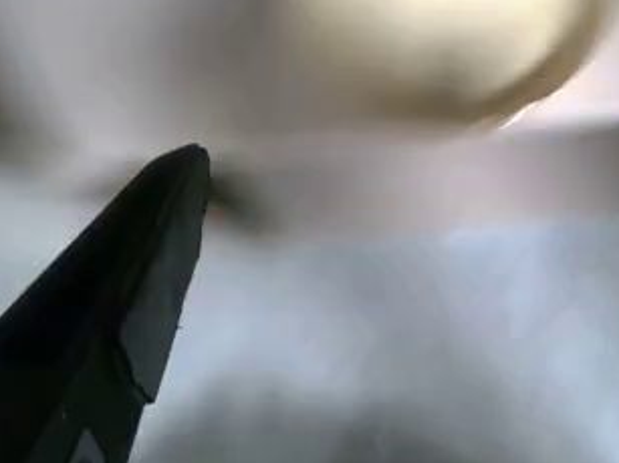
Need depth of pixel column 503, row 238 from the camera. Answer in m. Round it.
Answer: 0.68 meters
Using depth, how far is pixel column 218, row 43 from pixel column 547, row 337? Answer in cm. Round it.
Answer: 49 centimeters
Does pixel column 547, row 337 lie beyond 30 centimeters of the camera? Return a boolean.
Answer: True
